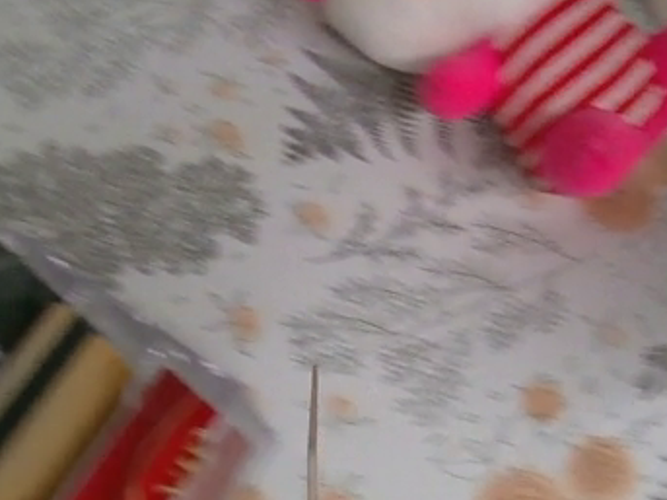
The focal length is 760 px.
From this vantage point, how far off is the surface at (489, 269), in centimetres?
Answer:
About 35.8 centimetres.
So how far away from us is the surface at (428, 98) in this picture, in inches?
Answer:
About 13.7 inches.
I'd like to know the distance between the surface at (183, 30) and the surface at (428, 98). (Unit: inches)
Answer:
About 5.3 inches.
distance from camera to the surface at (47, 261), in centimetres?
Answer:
About 26.9 centimetres.
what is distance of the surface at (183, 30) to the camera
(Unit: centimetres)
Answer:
About 39.5 centimetres.
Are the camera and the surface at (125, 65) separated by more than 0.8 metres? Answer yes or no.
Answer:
No.
